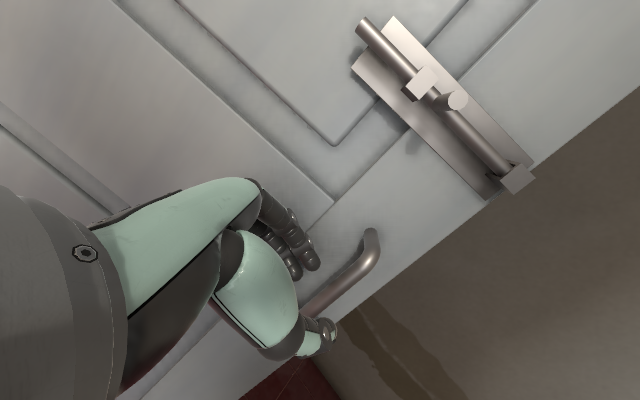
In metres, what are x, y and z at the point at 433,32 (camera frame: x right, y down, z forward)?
(0.075, -0.111, 0.164)

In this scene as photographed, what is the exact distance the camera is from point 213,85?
0.653ft

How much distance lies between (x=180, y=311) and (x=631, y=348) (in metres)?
1.493

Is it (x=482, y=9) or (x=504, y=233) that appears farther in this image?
(x=504, y=233)

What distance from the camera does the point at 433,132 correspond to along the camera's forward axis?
176mm

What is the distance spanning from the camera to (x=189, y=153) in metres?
0.210

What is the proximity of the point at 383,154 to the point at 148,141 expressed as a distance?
198mm

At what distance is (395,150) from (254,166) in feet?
0.372

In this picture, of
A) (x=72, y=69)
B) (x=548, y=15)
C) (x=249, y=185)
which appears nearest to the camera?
(x=249, y=185)

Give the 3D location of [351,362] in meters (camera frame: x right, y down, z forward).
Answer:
(0.165, 0.851, 1.290)

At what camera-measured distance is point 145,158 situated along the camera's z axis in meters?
0.217

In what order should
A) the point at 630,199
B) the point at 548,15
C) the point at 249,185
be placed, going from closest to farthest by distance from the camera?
the point at 249,185
the point at 548,15
the point at 630,199

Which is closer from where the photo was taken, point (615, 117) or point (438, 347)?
point (615, 117)

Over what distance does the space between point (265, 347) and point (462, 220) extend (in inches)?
6.71

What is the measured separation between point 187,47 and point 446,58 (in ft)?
0.638

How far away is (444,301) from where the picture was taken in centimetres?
110.3

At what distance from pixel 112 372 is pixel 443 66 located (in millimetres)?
219

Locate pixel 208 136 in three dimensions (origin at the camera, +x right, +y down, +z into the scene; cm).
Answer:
(-9.2, -5.2, 20.3)

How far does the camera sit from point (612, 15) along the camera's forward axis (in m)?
0.145

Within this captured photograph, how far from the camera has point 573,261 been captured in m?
0.925

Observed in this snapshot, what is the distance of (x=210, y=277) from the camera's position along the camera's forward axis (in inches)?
2.82

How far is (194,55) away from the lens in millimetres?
194

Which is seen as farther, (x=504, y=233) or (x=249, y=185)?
(x=504, y=233)
